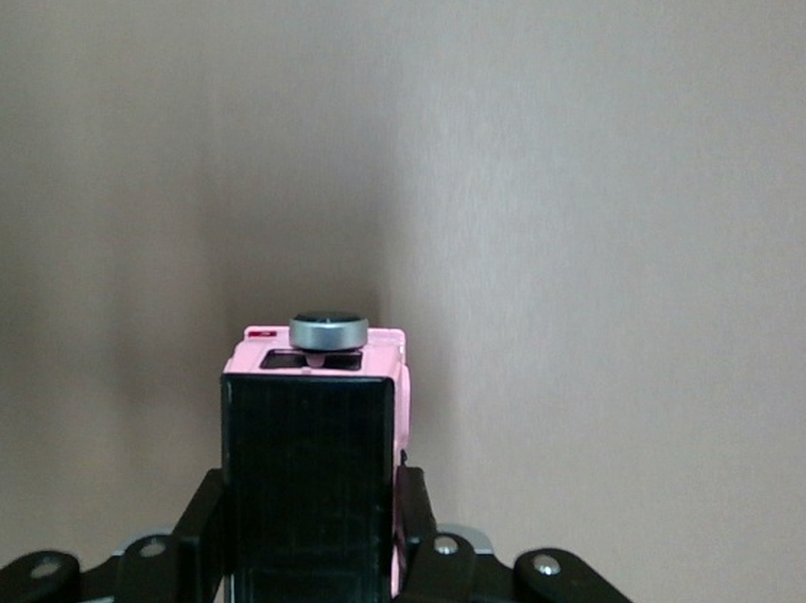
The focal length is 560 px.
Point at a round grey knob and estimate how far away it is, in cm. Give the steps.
Pixel: (328, 331)
Edges: (291, 331), (367, 331)
Span in pixels = 367 - 291 = 76 px
True span ~ 1.9 cm
Distance from the camera = focal length * true span / span in pixels = 560 * 1.9 / 76 = 14.0 cm
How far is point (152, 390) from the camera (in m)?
0.200
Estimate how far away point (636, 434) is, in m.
0.194
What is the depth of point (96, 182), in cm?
19.4
